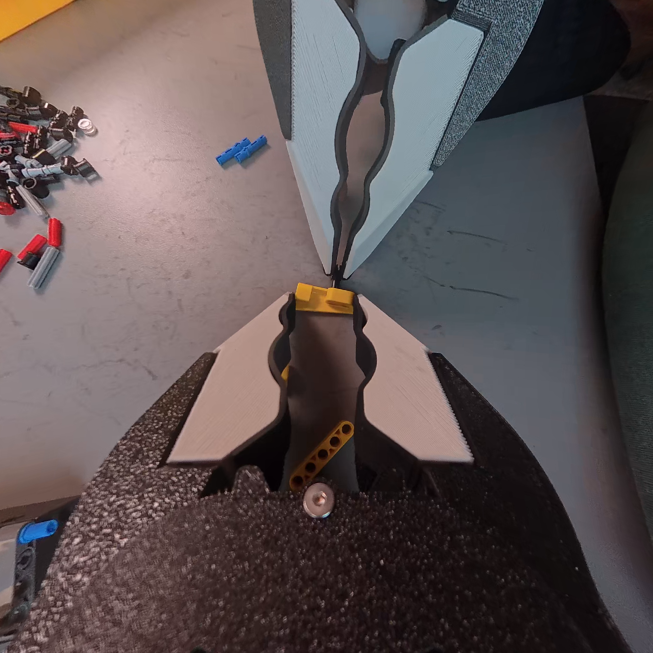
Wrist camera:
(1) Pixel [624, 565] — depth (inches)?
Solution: 5.2 in
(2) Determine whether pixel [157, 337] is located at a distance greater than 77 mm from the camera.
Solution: Yes
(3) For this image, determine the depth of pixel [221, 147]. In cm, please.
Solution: 17.5 cm
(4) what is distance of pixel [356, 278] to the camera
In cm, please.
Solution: 16.0 cm
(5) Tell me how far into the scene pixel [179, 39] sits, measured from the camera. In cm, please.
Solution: 19.2 cm
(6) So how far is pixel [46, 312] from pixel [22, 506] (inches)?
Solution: 3.6 in
